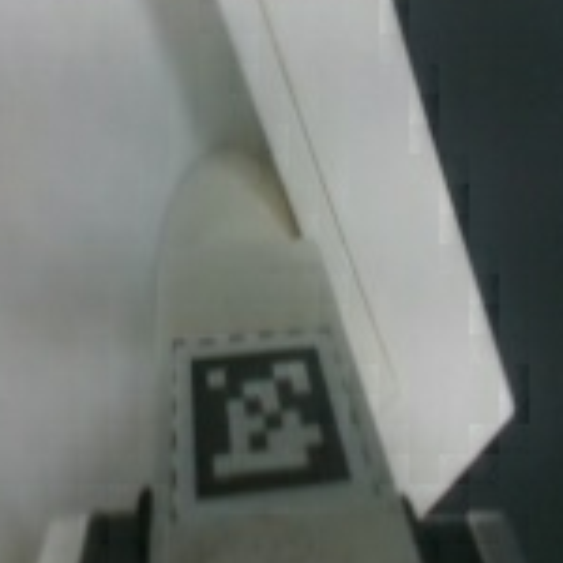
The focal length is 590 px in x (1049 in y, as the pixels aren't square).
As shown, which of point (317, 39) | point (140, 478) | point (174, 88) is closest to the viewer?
point (317, 39)

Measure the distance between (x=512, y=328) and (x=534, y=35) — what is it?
0.04 m

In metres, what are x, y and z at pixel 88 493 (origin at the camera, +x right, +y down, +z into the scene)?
(-0.052, 0.032, 0.156)

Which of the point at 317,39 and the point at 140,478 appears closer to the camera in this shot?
the point at 317,39

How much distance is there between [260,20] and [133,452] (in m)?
0.08

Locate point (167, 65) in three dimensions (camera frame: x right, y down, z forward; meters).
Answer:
(-0.026, -0.028, 0.134)

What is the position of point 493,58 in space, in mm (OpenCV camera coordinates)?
(52, -31, 149)

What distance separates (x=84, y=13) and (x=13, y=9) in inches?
0.61

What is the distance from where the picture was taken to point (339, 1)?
4.39 inches

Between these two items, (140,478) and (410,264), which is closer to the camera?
(410,264)

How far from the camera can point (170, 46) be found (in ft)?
0.44

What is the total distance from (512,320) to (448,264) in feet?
0.16

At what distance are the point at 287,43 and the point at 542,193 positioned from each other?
8.3cm

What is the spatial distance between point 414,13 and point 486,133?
0.03 meters

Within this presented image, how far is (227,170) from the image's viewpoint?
13.3 cm

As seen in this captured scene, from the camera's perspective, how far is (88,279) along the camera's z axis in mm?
143

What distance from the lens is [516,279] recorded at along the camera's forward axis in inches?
6.51

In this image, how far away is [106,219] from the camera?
140mm

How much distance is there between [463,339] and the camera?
0.440 feet

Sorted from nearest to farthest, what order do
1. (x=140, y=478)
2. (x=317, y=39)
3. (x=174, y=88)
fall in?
1. (x=317, y=39)
2. (x=174, y=88)
3. (x=140, y=478)

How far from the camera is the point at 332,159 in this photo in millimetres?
119

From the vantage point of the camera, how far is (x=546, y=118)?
15.5 cm
